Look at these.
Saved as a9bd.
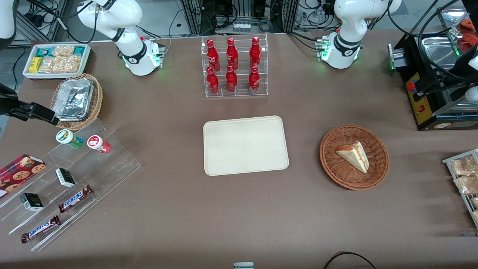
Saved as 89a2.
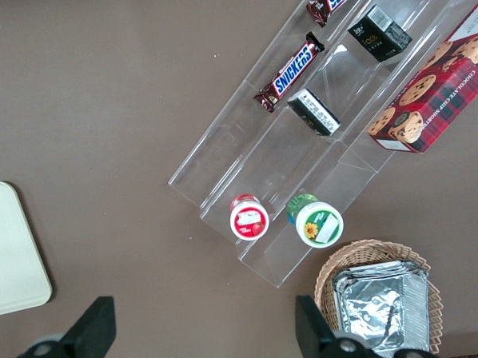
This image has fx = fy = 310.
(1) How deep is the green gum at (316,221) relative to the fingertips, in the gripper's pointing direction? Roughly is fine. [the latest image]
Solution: Projected onto the approach axis, the distance from the fingertips to the green gum at (316,221) comes to 215 mm.
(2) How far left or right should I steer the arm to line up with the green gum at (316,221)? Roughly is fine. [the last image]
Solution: Lining my fingers up with the green gum at (316,221) takes a sideways move of 117 mm right.
